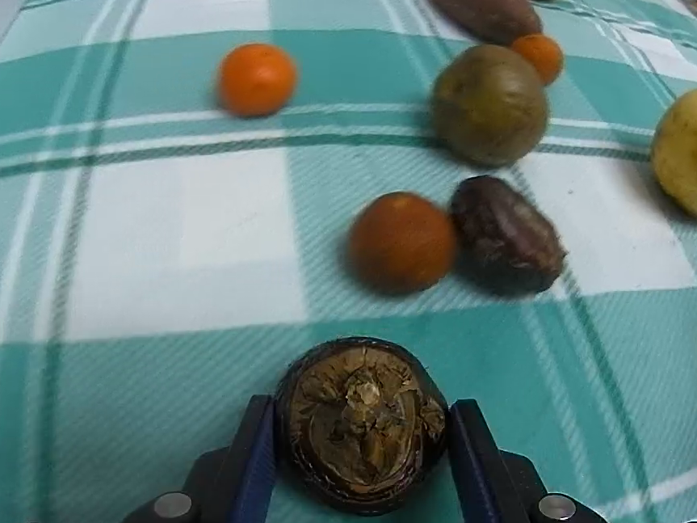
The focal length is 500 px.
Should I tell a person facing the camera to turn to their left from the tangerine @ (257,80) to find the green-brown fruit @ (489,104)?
Yes
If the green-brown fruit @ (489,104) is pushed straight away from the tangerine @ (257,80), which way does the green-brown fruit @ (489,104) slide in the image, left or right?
Right
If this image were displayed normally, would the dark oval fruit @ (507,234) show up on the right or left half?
Right
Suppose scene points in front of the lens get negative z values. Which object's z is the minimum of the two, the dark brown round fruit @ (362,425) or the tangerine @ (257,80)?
The tangerine
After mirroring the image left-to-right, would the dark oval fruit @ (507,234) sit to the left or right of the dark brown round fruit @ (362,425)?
Left
